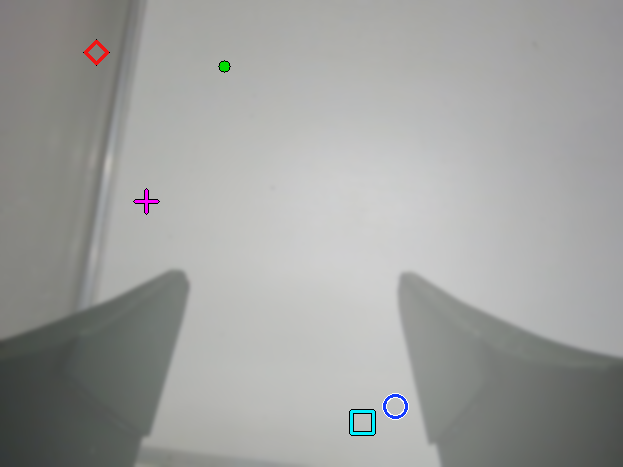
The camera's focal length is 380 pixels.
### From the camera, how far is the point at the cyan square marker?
Approximately 0.424 metres

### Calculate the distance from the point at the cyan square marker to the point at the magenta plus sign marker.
Approximately 0.360 metres

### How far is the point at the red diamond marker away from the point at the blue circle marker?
Approximately 0.560 metres

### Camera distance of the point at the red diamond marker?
Approximately 0.477 metres

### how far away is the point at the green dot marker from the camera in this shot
Approximately 0.478 metres

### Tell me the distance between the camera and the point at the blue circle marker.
Approximately 0.425 metres

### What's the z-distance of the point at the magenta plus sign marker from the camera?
Approximately 0.462 metres

